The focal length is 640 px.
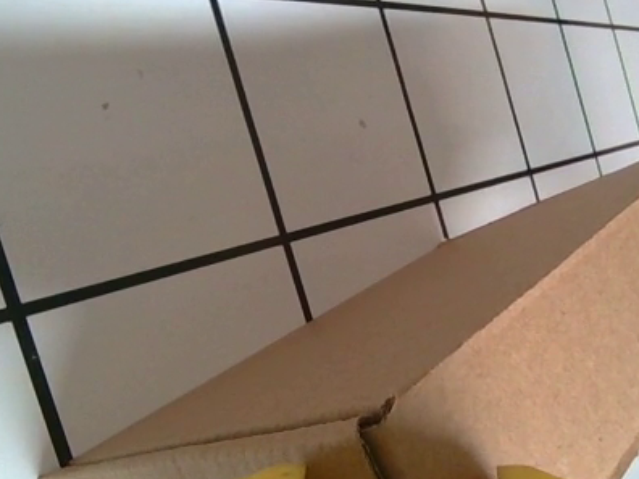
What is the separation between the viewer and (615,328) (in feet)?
0.420

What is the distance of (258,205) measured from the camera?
24.9 centimetres

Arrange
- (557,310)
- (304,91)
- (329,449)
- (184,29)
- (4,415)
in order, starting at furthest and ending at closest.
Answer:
(304,91) → (184,29) → (4,415) → (557,310) → (329,449)

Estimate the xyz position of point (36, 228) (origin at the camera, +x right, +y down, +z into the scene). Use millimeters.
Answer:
(-82, -3, 196)

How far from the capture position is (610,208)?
0.510 feet

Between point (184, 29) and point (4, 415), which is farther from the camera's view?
point (184, 29)

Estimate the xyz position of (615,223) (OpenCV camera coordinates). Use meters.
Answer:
(0.069, -0.004, 0.142)

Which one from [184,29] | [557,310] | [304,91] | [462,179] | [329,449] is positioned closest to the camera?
[329,449]

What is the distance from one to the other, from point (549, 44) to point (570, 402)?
38.3cm

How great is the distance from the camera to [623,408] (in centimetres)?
12.0

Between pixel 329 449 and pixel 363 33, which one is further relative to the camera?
pixel 363 33

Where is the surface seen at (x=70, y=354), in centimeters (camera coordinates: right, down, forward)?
(-7.3, 3.4, 19.5)

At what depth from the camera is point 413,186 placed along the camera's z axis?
312mm

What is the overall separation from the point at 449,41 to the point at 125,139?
0.681ft

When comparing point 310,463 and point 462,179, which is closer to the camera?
point 310,463

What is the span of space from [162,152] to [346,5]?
12.9 cm

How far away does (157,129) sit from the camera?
0.749ft

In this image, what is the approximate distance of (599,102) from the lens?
474mm

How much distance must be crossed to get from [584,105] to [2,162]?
1.295 feet

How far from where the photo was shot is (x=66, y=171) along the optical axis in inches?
8.09

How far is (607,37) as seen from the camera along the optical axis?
20.03 inches

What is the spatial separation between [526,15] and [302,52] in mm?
215

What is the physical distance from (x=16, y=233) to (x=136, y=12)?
9.0cm
